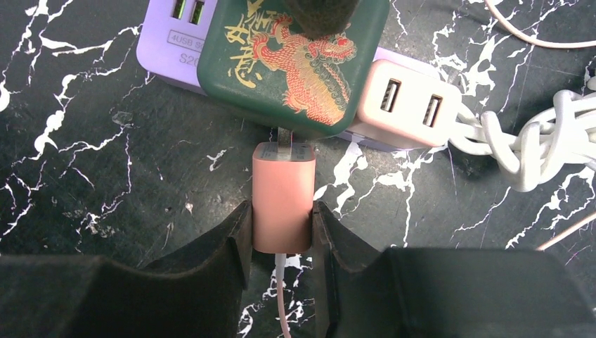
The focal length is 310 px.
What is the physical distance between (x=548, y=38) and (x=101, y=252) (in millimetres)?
317

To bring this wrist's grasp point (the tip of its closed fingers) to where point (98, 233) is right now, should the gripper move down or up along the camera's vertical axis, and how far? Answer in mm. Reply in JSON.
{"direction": "down", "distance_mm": 21}

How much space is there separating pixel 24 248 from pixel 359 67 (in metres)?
0.228

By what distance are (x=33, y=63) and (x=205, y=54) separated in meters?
0.157

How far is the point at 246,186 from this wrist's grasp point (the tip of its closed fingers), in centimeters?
5.1

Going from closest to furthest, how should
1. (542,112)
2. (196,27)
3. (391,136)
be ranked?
(391,136)
(196,27)
(542,112)

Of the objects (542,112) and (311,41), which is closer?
(311,41)

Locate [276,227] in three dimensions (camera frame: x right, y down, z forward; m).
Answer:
(-0.009, 0.024, 0.130)

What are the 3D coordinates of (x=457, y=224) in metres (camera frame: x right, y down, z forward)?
(0.104, 0.035, 0.199)

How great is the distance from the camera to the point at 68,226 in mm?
190

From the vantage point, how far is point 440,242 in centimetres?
19.9

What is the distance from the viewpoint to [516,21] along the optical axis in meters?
0.192

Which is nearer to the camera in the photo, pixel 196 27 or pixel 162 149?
pixel 196 27

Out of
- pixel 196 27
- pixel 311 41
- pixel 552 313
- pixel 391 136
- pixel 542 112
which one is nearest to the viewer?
pixel 552 313

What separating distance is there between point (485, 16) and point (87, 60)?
25.0 cm

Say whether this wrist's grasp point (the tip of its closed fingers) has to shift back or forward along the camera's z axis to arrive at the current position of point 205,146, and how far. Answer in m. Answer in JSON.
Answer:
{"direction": "forward", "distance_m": 0.041}

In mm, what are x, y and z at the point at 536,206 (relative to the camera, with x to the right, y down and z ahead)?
(158, 23, 200)

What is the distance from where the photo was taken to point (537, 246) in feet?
0.662

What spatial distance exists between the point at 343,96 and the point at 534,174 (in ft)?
0.400

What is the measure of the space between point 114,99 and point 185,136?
0.049 m

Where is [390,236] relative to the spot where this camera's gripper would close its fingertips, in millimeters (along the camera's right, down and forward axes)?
(68, 25, 49)

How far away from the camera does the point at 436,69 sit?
18.9 cm

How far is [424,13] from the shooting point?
0.623ft

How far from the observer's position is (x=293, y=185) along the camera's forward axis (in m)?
0.129

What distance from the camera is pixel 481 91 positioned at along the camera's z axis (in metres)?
0.194

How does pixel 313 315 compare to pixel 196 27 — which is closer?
pixel 196 27

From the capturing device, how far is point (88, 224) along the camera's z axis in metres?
0.191
